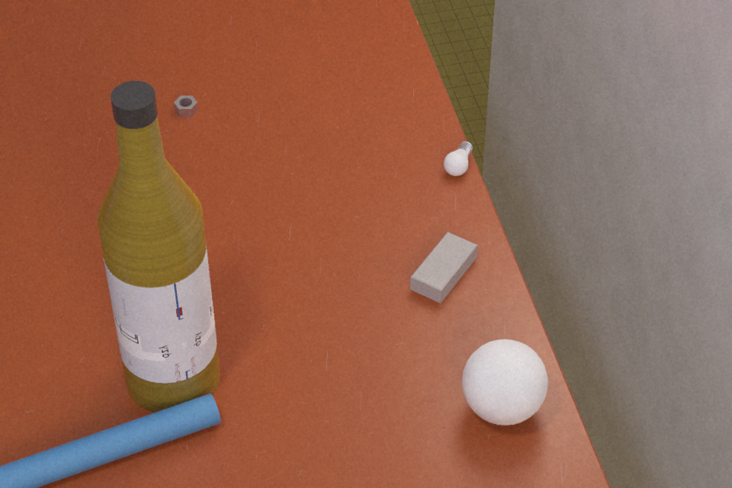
How far into the scene is pixel (103, 299), counting from the camera?
a. 0.80 m
b. 1.34 m
b

what depth is the ball at (505, 382) at
a. 1.20 m
b. 0.57 m
a

What's the depth of the bulb at (458, 159) in this frame?
a. 10.23 m
b. 1.42 m
c. 5.30 m
d. 2.75 m
b

Camera distance of the bottle at (156, 264)?
a. 1.13 m
b. 2.27 m
c. 0.56 m
d. 0.28 m
a

How far is the nut at (186, 102) from where the picture was taken?
a. 0.41 m
b. 0.98 m
c. 1.50 m
d. 0.63 m
c

What distance is pixel (423, 277) from the camera at?
a. 0.63 m
b. 2.80 m
c. 1.33 m
d. 5.89 m
c

Give me the depth of pixel (189, 160).
a. 2.85 m
b. 1.45 m
b

